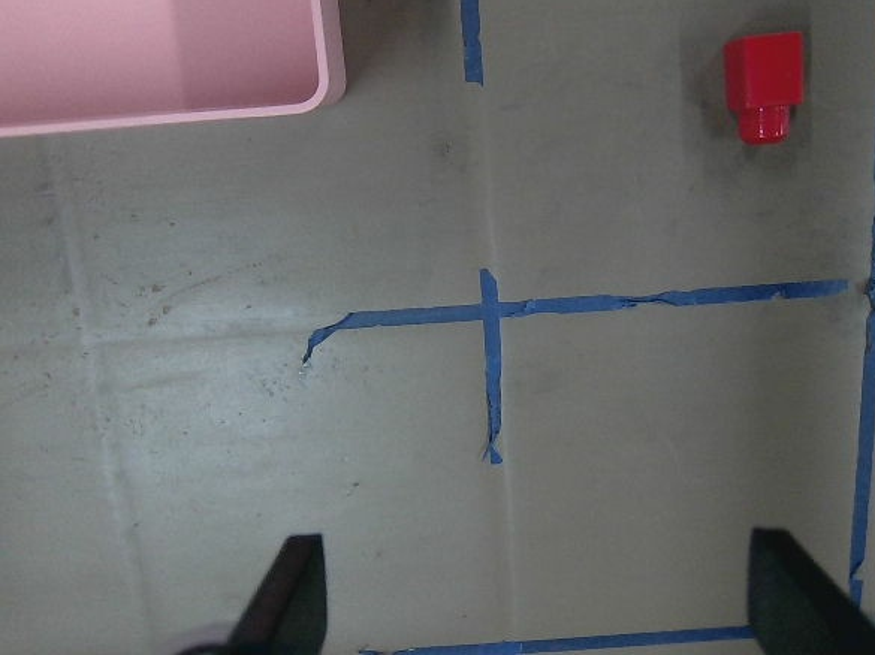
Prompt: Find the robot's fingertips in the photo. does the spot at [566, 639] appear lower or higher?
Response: lower

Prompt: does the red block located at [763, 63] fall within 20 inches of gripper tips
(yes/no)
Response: yes

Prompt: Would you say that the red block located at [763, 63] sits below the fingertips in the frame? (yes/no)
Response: no

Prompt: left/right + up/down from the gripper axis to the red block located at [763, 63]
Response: right 5.4 inches, up 6.2 inches

